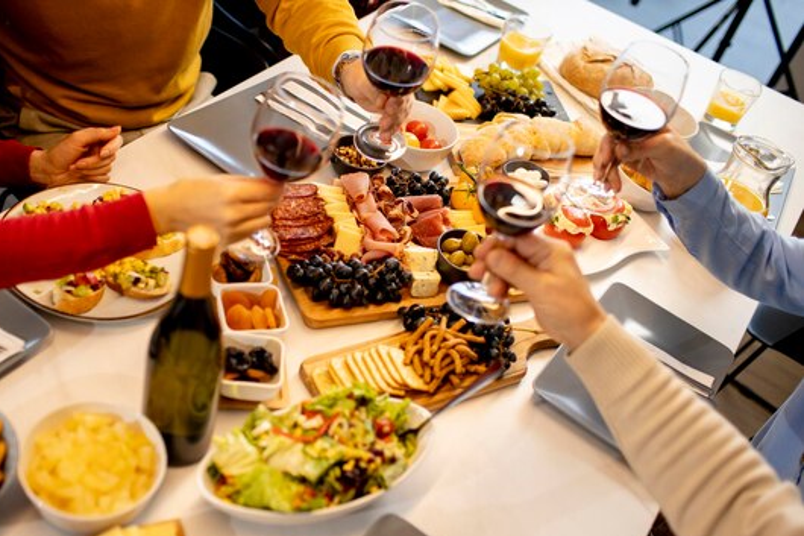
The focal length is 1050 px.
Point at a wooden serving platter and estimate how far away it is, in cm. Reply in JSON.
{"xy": [439, 398], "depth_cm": 135.8}
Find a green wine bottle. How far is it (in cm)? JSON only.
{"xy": [187, 357], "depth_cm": 112.8}
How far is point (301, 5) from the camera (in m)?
1.764
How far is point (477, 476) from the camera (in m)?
1.281
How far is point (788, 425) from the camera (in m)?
1.525
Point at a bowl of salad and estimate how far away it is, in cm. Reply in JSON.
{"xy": [316, 457], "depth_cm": 115.7}
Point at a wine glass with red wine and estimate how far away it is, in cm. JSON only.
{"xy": [510, 211], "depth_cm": 118.9}
